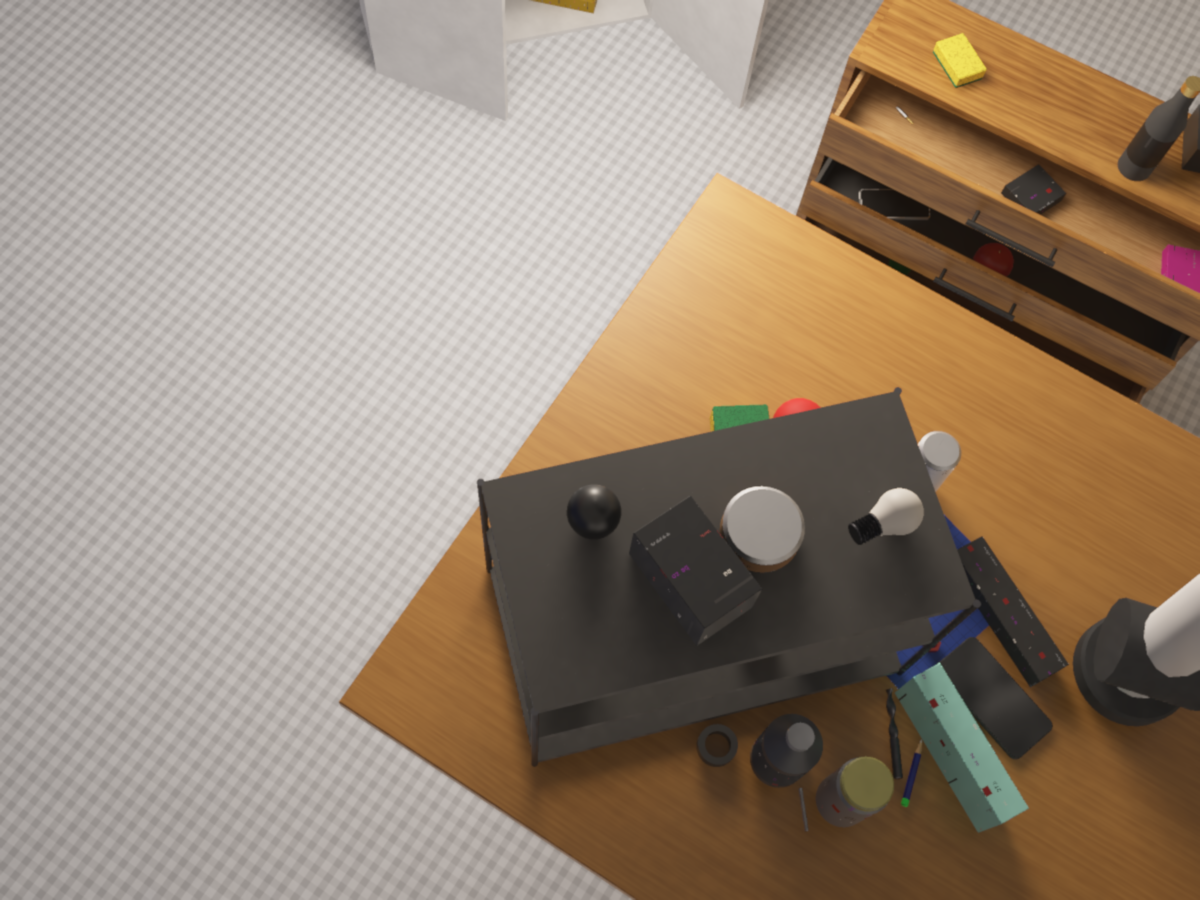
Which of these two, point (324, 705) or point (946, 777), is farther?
point (324, 705)

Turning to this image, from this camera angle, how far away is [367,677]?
164.8 centimetres

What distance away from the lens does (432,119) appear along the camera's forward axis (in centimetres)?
306.5

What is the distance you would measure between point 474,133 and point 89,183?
33.84 inches

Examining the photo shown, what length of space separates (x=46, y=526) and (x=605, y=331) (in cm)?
140.9

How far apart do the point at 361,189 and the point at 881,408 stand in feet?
5.961

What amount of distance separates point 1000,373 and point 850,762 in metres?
0.639

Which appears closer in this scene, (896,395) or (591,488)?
(591,488)

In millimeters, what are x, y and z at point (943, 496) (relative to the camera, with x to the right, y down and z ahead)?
(456, 62, 1775)

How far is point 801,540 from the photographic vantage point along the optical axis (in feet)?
4.497

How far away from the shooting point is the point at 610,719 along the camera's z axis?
58.10 inches

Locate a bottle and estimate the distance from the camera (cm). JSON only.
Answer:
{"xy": [786, 750], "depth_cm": 150.7}

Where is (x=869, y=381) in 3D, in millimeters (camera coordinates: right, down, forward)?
(370, -94, 1834)

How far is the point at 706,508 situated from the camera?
1414 millimetres

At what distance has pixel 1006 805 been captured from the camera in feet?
5.038

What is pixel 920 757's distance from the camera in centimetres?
163.7

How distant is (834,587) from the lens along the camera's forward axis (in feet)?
4.550

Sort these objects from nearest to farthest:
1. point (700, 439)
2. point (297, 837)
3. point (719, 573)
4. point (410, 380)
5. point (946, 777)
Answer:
point (719, 573), point (700, 439), point (946, 777), point (297, 837), point (410, 380)
